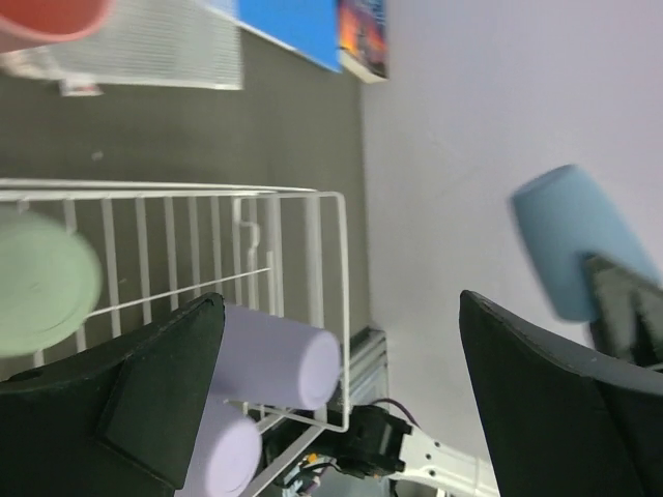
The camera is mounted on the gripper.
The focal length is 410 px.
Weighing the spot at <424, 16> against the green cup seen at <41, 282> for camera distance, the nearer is the green cup seen at <41, 282>.
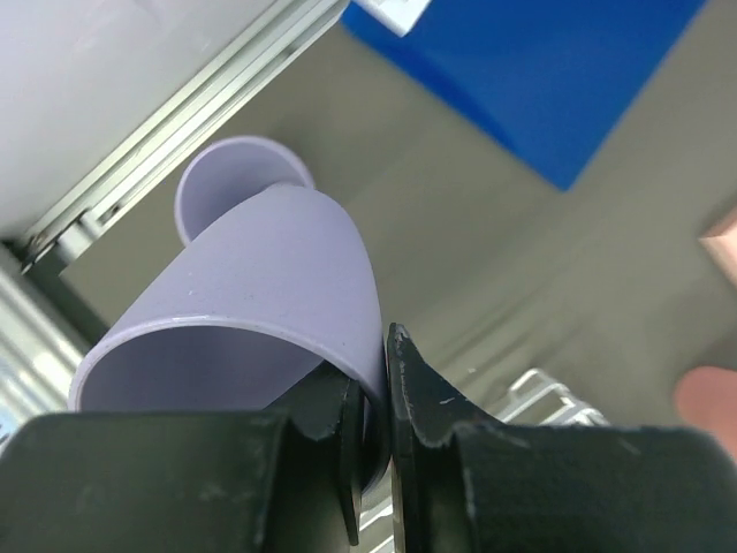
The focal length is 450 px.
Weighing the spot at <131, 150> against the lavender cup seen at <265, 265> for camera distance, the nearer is the lavender cup seen at <265, 265>.
